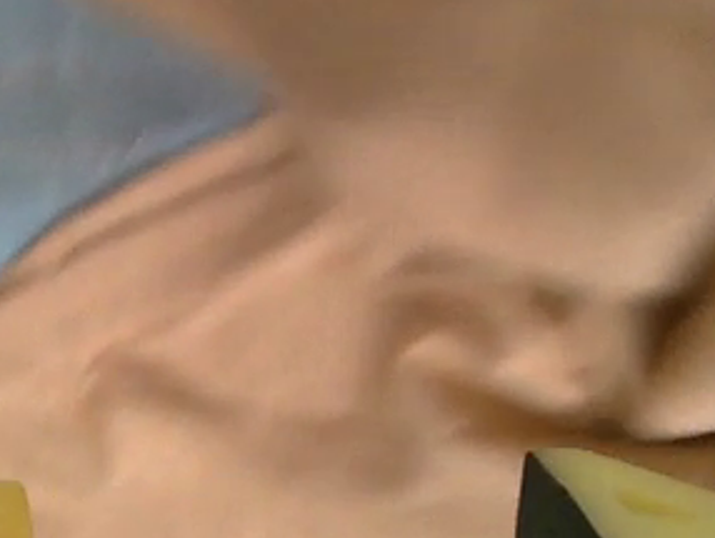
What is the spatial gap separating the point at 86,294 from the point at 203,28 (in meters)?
0.056

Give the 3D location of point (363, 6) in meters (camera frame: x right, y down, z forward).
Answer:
(0.001, -0.047, 0.175)

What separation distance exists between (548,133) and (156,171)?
0.073m

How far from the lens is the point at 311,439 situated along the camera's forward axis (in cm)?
20.8

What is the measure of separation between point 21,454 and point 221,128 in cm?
7.8

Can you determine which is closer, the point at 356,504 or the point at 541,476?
the point at 541,476

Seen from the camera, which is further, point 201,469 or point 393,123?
point 201,469

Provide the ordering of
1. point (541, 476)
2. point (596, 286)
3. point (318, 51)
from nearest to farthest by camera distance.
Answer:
point (541, 476), point (318, 51), point (596, 286)

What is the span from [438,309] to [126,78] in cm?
7.7

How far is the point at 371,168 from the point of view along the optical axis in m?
0.184

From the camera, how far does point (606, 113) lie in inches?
7.25

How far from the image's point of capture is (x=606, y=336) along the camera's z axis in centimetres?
20.6

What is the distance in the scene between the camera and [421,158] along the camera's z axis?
183 mm

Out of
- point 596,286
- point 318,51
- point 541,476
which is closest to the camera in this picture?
point 541,476

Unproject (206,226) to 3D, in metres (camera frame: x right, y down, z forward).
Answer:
(-0.029, -0.008, 0.187)

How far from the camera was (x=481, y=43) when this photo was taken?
179mm

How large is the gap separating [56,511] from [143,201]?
0.226 feet

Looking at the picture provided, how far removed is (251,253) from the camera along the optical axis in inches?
7.49

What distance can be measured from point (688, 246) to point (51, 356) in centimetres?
12.5

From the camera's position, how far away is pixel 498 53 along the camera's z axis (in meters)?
0.180

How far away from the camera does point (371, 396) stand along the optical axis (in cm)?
20.6

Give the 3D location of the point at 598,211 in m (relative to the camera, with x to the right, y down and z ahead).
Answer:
(0.045, -0.011, 0.188)
